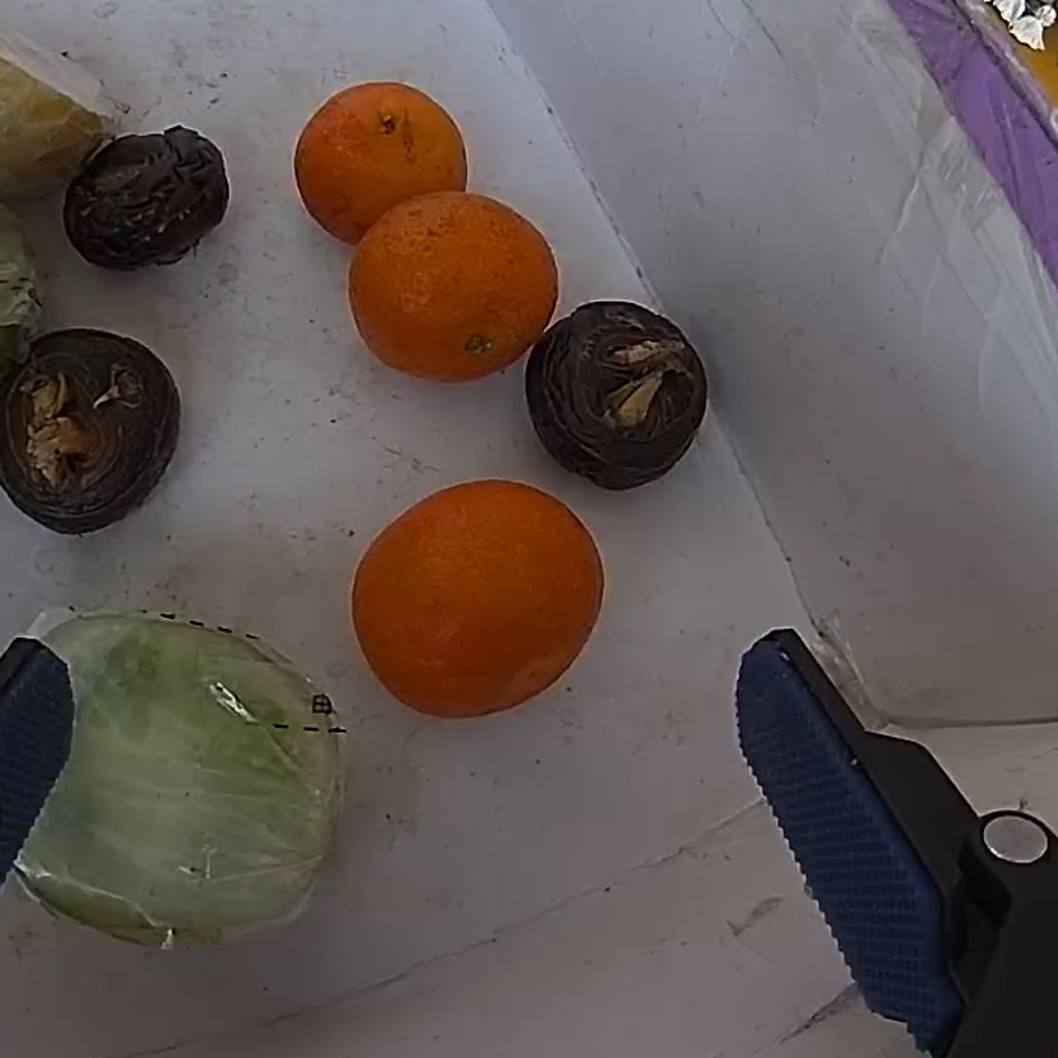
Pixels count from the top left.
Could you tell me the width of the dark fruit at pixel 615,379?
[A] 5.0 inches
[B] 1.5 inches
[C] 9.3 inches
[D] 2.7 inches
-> [B] 1.5 inches
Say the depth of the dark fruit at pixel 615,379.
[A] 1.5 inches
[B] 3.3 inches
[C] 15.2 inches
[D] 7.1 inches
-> [D] 7.1 inches
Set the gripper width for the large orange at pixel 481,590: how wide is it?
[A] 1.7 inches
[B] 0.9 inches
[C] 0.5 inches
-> [A] 1.7 inches
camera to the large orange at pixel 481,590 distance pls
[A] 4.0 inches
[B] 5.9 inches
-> [B] 5.9 inches
